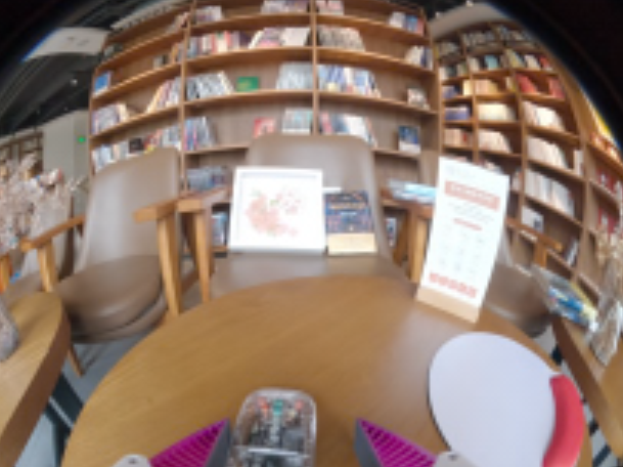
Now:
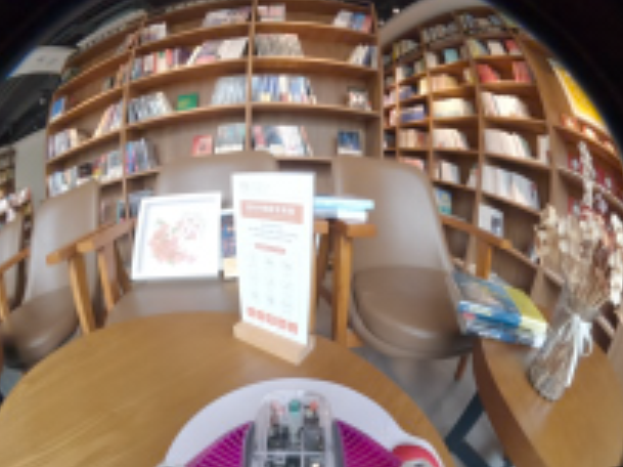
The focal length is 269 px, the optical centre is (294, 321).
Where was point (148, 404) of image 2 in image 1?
[375, 355]
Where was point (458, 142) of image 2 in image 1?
[502, 145]
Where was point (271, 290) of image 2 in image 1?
[460, 258]
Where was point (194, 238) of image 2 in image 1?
[296, 212]
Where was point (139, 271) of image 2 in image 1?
[237, 240]
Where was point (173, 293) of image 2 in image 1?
[282, 263]
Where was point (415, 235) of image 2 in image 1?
hidden
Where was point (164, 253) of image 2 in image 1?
[263, 224]
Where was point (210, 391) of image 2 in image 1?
[425, 342]
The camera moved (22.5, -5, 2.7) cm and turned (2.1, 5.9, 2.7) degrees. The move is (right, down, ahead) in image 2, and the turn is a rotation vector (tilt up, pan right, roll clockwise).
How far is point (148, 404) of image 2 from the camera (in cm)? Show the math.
In image 1: (375, 355)
Lens distortion: too large to triangulate
Depth by eye ≈ 26.1 cm
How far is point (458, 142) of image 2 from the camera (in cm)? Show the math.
In image 1: (502, 145)
Lens distortion: too large to triangulate
Depth by eye ≈ 172.1 cm
